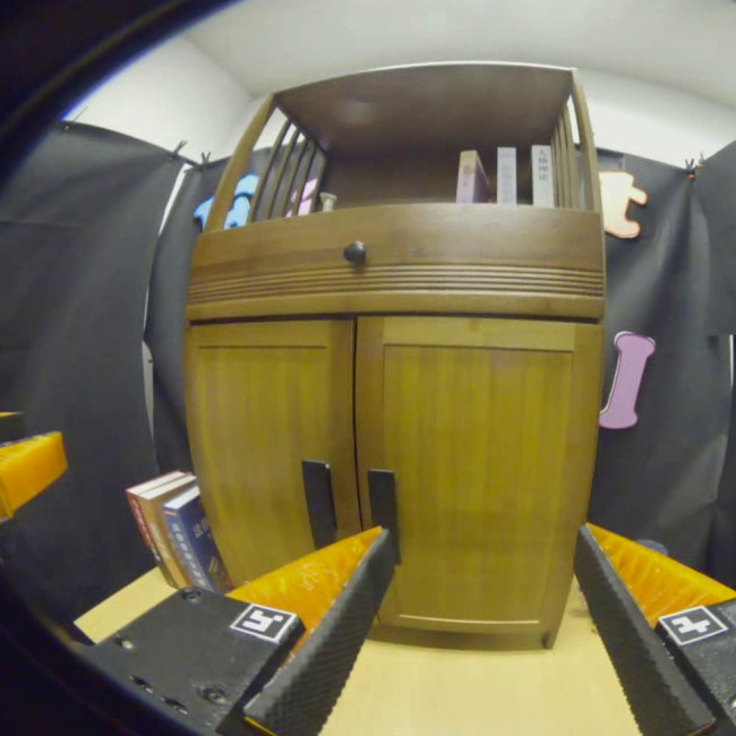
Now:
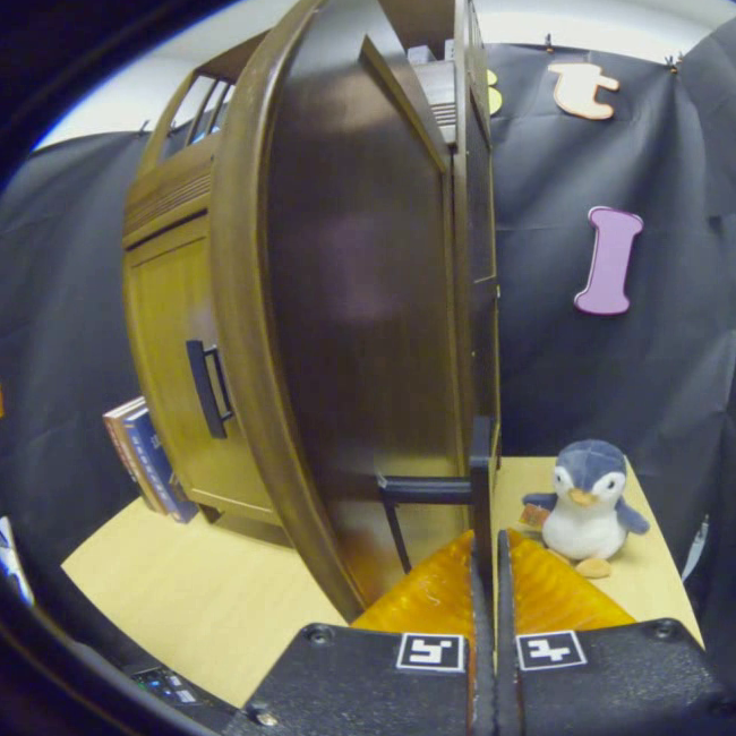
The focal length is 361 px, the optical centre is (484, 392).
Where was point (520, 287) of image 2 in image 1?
hidden
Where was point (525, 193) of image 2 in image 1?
hidden
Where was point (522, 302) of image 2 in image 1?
hidden
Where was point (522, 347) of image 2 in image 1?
hidden
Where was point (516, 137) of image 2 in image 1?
hidden
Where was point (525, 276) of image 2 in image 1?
hidden
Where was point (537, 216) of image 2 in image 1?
hidden
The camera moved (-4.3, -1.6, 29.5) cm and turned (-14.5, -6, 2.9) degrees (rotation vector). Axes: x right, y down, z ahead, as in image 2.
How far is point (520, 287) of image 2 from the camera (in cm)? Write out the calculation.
In image 1: hidden, so can't triangulate
Depth ≈ 20.4 cm
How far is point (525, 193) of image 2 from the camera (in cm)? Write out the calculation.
In image 1: hidden, so can't triangulate
Depth ≈ 18.2 cm
